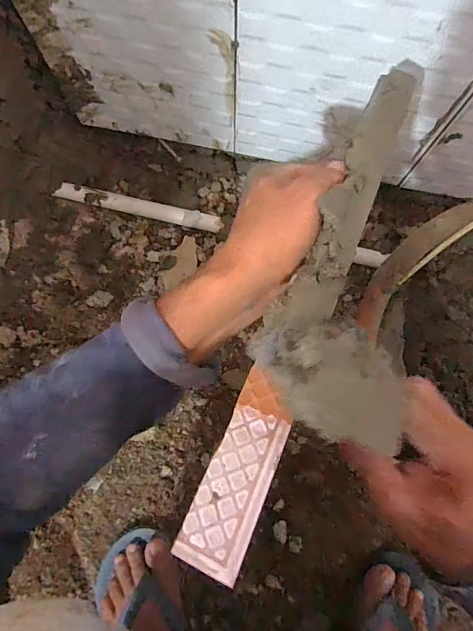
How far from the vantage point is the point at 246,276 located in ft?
0.775

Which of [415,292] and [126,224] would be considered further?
[126,224]

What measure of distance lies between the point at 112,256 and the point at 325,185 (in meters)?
0.442

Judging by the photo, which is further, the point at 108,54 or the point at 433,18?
the point at 108,54

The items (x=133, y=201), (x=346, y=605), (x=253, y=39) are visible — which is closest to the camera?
(x=253, y=39)

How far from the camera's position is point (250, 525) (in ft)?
0.621

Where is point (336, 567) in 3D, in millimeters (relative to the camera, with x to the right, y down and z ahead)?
(134, 340, 536)

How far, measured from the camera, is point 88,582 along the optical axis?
0.528m

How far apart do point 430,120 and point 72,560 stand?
0.734 metres

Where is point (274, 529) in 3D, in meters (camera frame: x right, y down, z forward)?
(0.053, 0.299, 0.549)

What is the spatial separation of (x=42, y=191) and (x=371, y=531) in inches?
27.78

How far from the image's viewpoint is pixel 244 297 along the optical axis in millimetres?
240

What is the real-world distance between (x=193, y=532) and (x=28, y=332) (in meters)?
0.476

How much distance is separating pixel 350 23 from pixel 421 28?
0.063 meters

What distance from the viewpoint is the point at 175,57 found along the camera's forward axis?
0.436m

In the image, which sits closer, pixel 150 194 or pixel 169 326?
pixel 169 326

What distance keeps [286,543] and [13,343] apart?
0.484 meters

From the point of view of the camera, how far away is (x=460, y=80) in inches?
15.29

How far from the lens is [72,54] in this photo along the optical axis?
1.520 ft

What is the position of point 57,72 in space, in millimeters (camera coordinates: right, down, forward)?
(-240, -326, 490)

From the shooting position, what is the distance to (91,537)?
0.539 meters

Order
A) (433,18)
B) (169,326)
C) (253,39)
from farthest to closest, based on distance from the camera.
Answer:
1. (253,39)
2. (433,18)
3. (169,326)

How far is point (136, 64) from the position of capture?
46.4 centimetres
